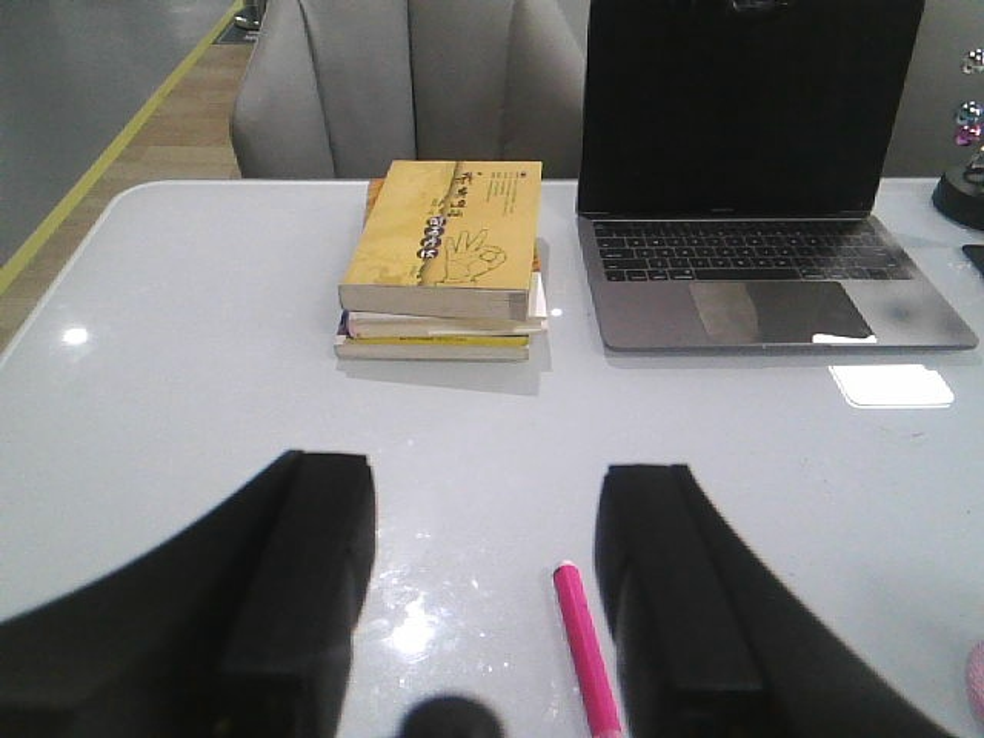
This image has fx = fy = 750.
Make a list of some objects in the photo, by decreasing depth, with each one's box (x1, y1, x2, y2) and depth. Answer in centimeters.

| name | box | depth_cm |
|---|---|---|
| gray chair | [231, 0, 589, 178] | 101.8 |
| gray laptop | [578, 0, 976, 351] | 73.7 |
| yellow book | [338, 161, 541, 320] | 61.6 |
| pink marker | [554, 561, 623, 738] | 37.5 |

